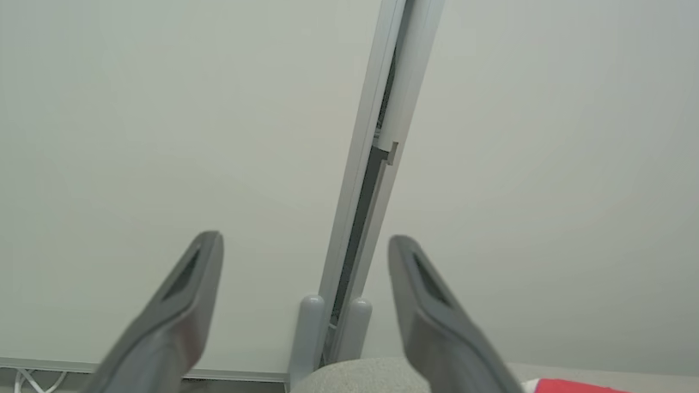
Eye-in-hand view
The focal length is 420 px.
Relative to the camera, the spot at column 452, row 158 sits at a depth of 622 mm.
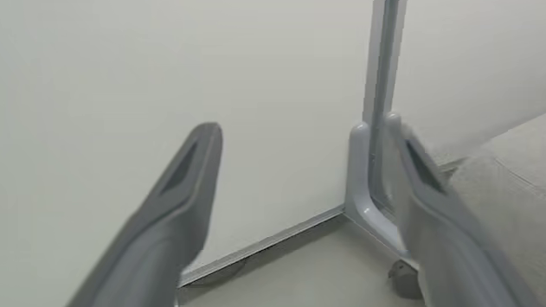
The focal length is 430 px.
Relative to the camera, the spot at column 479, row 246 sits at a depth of 68 mm.
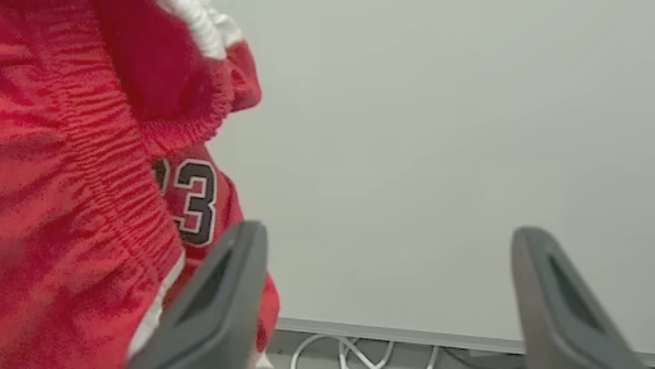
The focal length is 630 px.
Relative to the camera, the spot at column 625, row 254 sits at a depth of 662 mm.
